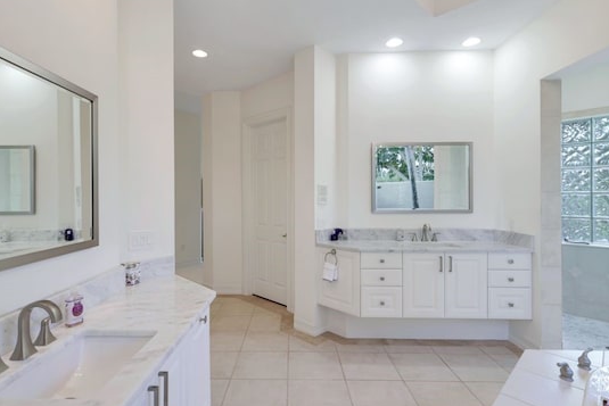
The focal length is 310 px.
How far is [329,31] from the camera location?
111 inches

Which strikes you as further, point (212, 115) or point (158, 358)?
point (212, 115)

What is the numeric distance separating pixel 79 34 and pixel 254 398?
2355 millimetres

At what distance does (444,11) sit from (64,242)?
307 cm

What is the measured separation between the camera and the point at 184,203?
5.88 meters

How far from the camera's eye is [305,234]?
3.12m

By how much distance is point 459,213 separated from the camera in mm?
3230

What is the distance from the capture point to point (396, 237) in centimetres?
324

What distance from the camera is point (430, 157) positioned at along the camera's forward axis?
3.26 metres

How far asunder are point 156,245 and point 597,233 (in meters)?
4.89

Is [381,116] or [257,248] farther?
[257,248]

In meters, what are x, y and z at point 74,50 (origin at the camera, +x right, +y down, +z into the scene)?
(-1.09, -0.72, 1.40)

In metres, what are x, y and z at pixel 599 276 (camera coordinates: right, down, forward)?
(3.35, 0.85, 3.72)

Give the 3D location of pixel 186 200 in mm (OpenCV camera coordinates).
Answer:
(-2338, -45, 5909)

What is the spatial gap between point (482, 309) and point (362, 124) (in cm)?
206

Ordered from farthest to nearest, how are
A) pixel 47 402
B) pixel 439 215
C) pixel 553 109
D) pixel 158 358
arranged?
1. pixel 439 215
2. pixel 553 109
3. pixel 158 358
4. pixel 47 402

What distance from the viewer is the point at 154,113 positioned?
1916 mm

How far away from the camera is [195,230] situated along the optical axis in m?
6.18

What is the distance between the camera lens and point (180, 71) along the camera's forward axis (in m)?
3.53

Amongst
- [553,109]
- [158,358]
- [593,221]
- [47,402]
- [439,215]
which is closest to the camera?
[47,402]

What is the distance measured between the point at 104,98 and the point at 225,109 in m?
2.74

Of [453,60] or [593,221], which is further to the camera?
[593,221]

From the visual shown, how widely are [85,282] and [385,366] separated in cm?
227
